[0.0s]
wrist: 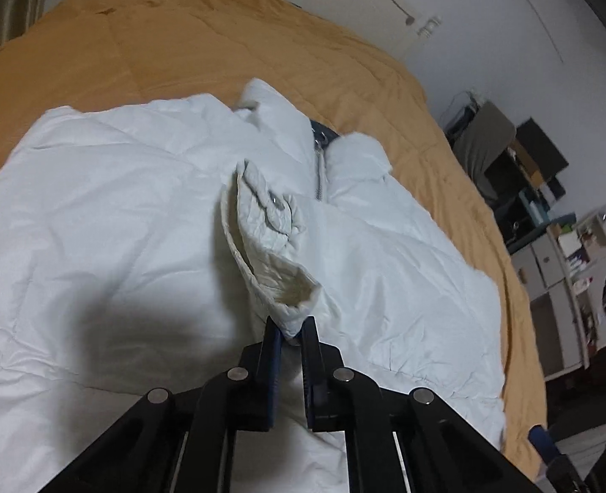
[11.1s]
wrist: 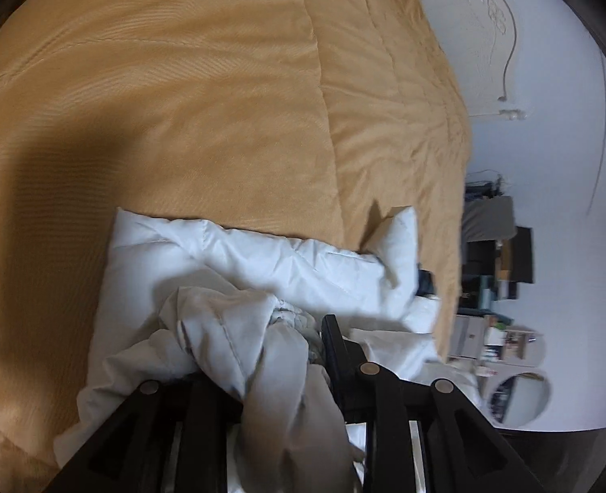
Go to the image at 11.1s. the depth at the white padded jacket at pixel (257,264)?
5.8 inches

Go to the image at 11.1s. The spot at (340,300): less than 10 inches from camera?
yes

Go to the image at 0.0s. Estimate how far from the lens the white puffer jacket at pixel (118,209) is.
5.3 inches

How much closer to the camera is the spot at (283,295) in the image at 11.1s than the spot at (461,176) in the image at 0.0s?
23.6 inches

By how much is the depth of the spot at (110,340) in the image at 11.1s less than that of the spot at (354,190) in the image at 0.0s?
9.0 inches

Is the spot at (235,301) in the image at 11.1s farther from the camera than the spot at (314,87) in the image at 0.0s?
no

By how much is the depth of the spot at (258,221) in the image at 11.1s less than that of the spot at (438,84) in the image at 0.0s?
51.6 inches

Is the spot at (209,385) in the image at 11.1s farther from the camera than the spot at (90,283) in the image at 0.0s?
no

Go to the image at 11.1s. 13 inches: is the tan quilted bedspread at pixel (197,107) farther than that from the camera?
no

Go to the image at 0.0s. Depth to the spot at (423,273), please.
10.1 inches

